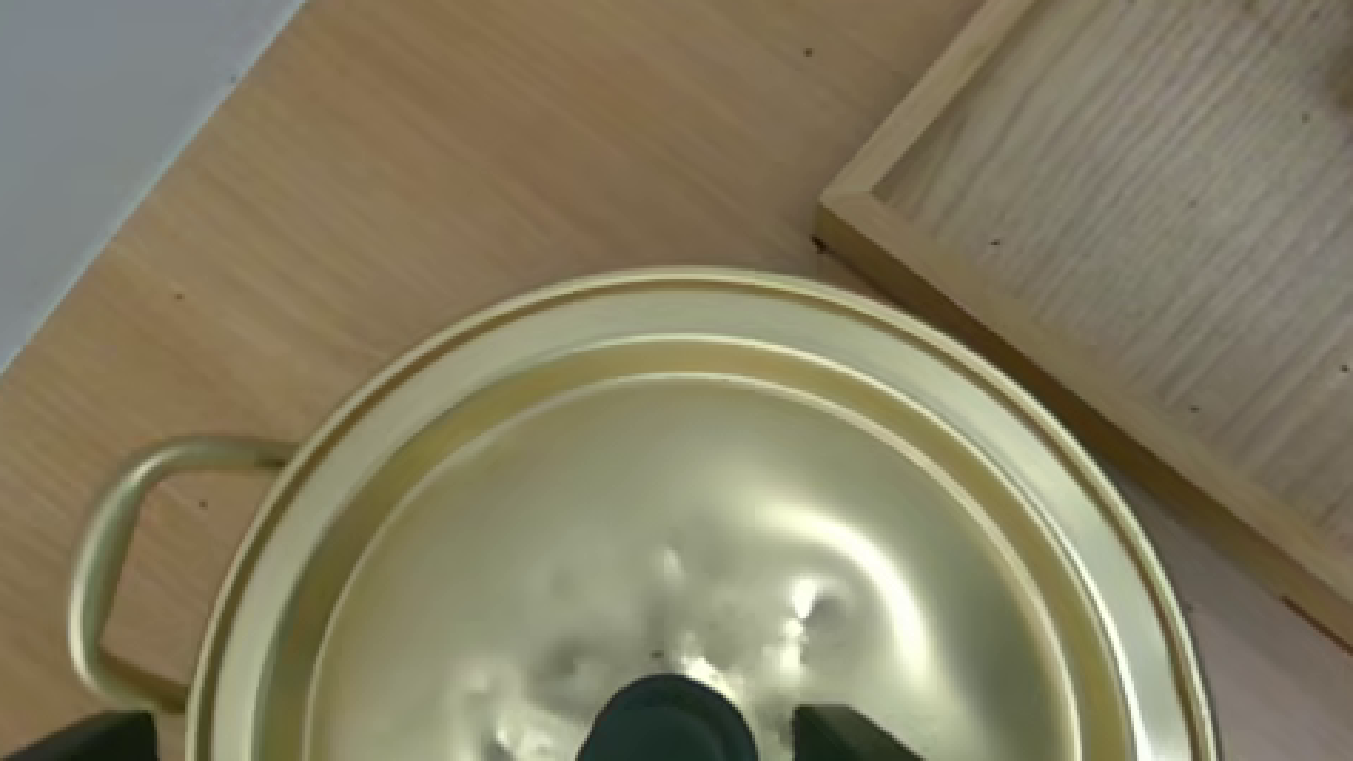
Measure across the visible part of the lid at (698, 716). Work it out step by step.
Physical span ≈ 17.1 cm
Edges: (189, 716), (1212, 716)
Span in pixels = 1212 - 189 = 1023 px
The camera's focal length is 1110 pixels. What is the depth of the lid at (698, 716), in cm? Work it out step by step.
Depth = focal length · physical span / span in pixels = 1110 · 17.1 / 1023 = 18.6 cm
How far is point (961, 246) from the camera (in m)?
0.250
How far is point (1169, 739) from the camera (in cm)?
17.3
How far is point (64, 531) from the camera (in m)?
0.291
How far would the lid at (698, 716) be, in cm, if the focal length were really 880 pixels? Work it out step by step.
Depth = focal length · physical span / span in pixels = 880 · 17.1 / 1023 = 14.7 cm
